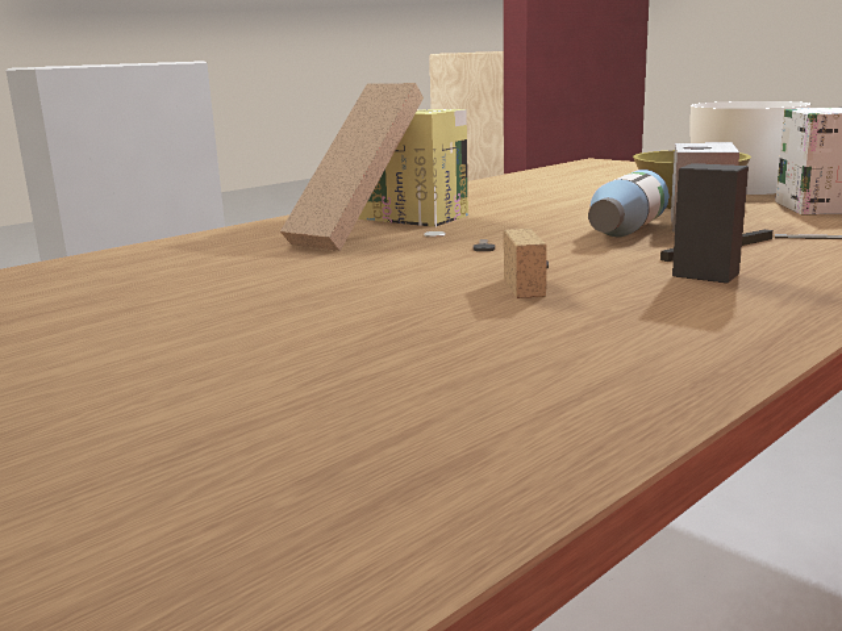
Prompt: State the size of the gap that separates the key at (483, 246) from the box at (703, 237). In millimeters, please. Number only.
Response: 168

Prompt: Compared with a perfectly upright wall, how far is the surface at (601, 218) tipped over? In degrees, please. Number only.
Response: 0

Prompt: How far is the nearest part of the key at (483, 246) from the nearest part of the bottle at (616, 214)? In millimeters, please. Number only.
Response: 89

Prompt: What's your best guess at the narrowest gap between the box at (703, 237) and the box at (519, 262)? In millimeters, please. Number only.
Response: 107

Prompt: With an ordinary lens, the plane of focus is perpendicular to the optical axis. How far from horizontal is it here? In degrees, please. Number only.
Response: 72

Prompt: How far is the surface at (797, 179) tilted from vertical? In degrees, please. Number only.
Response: 0

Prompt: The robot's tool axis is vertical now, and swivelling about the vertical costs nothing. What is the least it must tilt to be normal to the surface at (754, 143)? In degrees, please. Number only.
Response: 84

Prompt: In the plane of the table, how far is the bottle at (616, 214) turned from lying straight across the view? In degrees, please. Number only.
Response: 58

